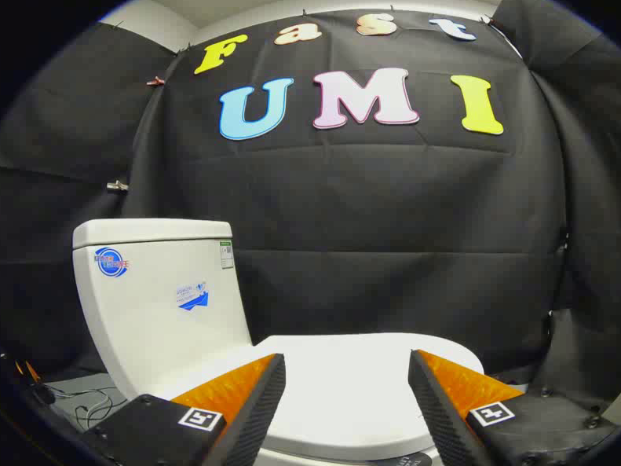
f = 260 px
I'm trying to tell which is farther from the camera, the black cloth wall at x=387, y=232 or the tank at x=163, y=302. the black cloth wall
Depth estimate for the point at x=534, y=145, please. 23.7 inches
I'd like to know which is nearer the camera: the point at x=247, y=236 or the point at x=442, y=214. the point at x=442, y=214
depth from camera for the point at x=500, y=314 24.9 inches
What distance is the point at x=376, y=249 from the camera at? 29.4 inches
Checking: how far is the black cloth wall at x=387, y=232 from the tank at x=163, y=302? 24.4 inches
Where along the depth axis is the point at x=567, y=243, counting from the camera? 22.1 inches
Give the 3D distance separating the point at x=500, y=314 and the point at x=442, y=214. 17.2 inches
